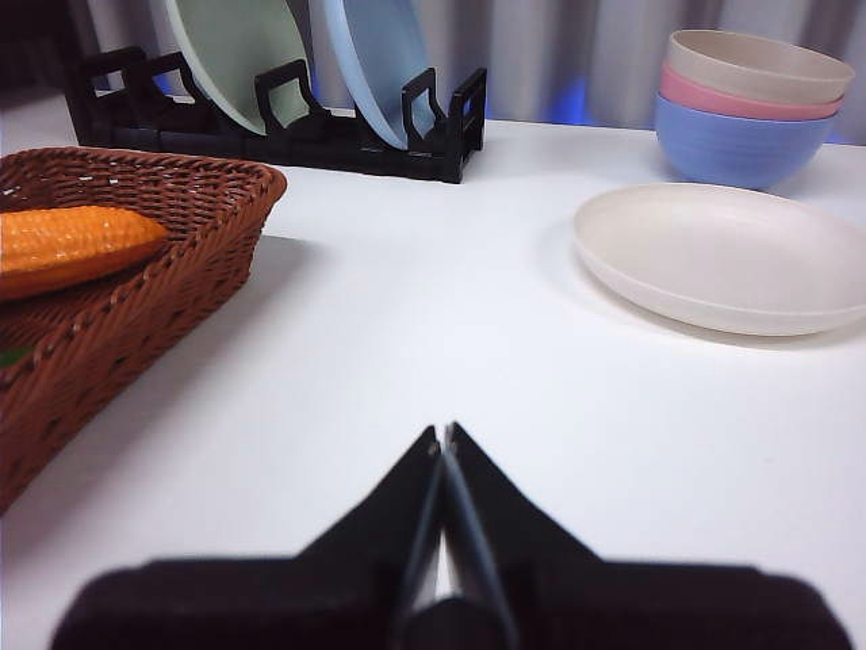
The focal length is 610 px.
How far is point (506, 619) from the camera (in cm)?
7.1
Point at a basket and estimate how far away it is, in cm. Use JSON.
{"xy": [150, 290], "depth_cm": 27.2}
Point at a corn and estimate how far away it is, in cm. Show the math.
Pixel: (75, 244)
Endpoints: (78, 207), (86, 281)
Apparent size = sqrt((86 - 78)**2 + (281 - 207)**2) = 74 px
Actual size ~ 4.3 cm
Distance = focal length * actual size / apparent size = 610 * 4.3 / 74 = 35.4 cm
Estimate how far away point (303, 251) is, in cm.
45.1
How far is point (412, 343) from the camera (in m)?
0.354
